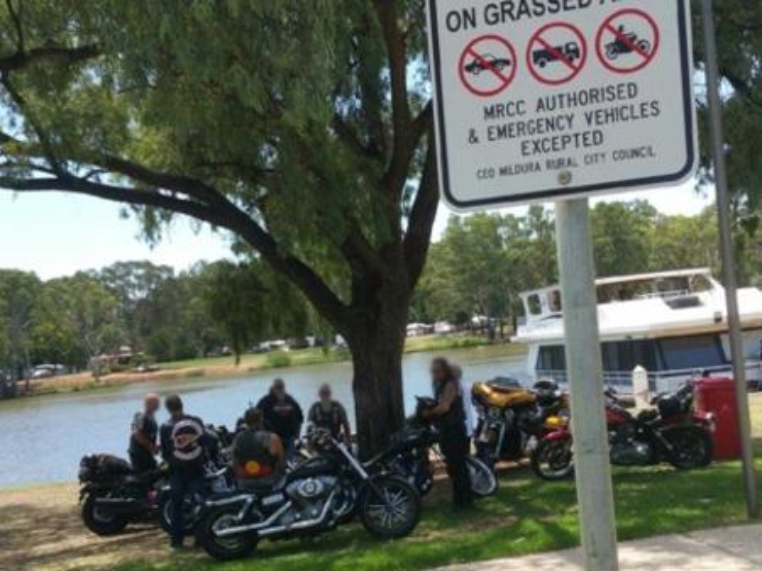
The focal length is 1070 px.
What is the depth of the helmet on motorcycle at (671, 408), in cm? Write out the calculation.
Opposite edges: (657, 406), (682, 406)
Actual size: about 31.4 cm
Apparent size = 682 - 657 = 25 px
Depth = focal length * actual size / apparent size = 1070 * 31.4 / 25 = 1343.9 cm
